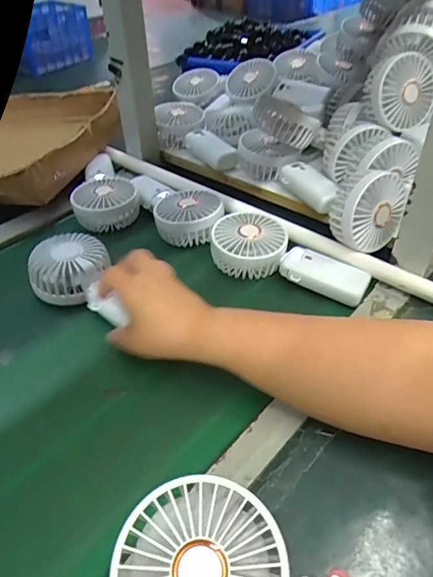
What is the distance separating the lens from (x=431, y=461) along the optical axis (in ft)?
1.080

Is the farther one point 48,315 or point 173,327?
point 48,315

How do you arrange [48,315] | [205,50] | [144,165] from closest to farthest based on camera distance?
[48,315]
[144,165]
[205,50]

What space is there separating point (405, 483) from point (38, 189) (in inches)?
20.37

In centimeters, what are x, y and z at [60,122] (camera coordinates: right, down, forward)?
(-27.3, -29.0, 78.5)

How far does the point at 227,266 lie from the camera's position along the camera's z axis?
515 mm

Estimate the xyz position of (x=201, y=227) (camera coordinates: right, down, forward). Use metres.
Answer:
(-0.017, -0.073, 0.535)

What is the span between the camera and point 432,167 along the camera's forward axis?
411mm

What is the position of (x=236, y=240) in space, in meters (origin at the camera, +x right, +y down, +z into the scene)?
(0.022, -0.053, 0.504)

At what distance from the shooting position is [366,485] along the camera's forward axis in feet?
1.071

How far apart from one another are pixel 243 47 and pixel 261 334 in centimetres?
79.1

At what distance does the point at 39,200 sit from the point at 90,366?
282mm

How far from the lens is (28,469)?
0.349m

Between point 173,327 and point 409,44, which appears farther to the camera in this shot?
point 409,44

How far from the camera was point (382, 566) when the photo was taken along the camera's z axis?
0.288 m

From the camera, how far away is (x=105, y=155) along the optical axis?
686 millimetres

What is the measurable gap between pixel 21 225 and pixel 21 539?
0.399m

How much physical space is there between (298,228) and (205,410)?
0.253 meters

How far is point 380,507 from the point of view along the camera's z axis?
315mm

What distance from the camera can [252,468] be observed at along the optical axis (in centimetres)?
34.4

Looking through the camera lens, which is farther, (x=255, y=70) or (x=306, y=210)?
(x=255, y=70)

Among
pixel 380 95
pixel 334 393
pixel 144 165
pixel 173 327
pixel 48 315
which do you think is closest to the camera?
pixel 334 393

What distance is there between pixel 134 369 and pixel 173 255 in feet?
0.600
